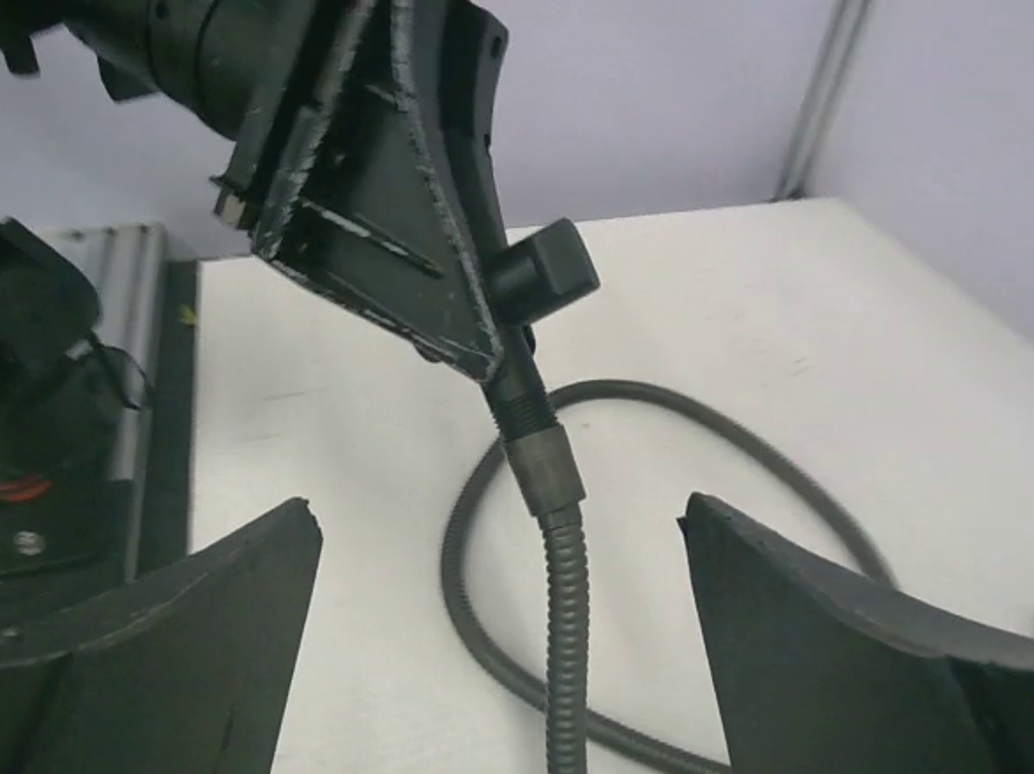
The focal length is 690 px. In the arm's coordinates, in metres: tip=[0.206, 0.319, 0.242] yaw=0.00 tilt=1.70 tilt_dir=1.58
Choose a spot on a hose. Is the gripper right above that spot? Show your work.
Hose: at (619, 737)
Going straight down, the gripper lands: below the image
Error right in the image: about 0.063 m
Error up in the image: about 0.046 m
Image right, in the arm's axes = (cos(yaw), sin(yaw)) = (cos(0.00), sin(0.00)) = (1.000, 0.000)
Image up, in the arm's axes = (-sin(yaw), cos(yaw)) = (0.000, 1.000)
Move = error right * image right + error up * image up = 0.063 * (1.000, 0.000) + 0.046 * (0.000, 1.000) = (0.063, 0.046) m
Goal = tip + move = (0.206, 0.319) + (0.063, 0.046) = (0.269, 0.365) m
Distance to move = sqrt(0.063^2 + 0.046^2) = 0.078 m
Lined up (within 0.02 m)? 0.078 >= 0.02, so no
